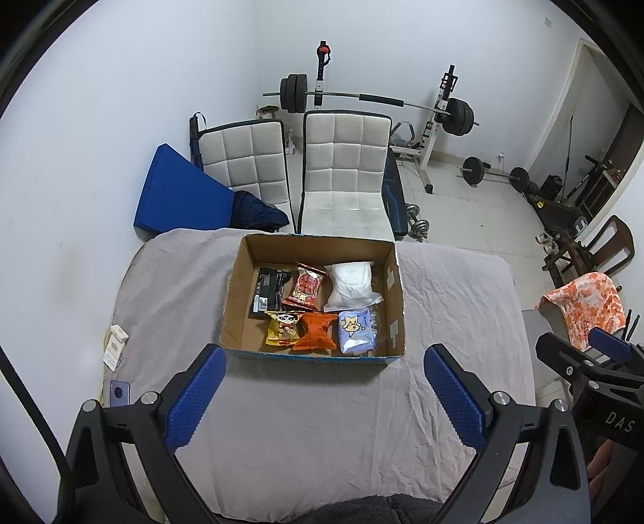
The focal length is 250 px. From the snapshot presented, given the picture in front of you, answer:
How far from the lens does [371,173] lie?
1134mm

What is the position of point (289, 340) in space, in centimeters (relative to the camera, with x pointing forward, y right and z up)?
(49.2, -6.8, -13.8)

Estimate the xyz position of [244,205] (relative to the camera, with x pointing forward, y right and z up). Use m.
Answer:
(1.001, -0.335, 0.290)

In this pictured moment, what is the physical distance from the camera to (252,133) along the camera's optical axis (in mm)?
871

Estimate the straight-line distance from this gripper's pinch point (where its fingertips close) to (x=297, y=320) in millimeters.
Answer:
378

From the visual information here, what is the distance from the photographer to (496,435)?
0.049 metres

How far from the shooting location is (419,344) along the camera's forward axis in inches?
20.54

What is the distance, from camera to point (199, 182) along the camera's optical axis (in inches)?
31.39

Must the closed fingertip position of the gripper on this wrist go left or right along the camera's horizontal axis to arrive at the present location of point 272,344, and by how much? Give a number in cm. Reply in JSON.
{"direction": "left", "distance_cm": 9.8}

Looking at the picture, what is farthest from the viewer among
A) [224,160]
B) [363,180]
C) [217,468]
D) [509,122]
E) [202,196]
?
[509,122]

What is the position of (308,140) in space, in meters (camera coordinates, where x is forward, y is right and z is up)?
(0.981, -0.063, 0.582)

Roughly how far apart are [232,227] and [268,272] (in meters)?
0.501

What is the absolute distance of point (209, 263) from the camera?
590mm

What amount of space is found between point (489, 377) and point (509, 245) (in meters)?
1.770

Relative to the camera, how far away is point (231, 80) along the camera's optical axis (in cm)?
102.4

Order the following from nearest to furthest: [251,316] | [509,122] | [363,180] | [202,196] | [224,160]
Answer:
[251,316]
[202,196]
[224,160]
[363,180]
[509,122]

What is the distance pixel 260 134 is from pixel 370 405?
39.63 inches

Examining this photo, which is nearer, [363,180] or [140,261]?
[140,261]

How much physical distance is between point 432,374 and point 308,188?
1182mm

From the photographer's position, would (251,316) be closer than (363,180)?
Yes

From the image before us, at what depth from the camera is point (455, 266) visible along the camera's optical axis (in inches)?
24.78

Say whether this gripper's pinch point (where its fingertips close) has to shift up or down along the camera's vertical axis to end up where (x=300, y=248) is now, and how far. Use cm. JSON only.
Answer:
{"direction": "up", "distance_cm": 9.1}

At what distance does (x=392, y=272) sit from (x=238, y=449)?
497 mm

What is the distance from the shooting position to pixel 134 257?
58.3 cm

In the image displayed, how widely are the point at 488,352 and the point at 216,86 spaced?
152.0cm

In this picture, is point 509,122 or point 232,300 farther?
point 509,122

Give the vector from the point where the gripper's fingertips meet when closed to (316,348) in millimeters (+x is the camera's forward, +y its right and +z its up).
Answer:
(357, -12, -117)
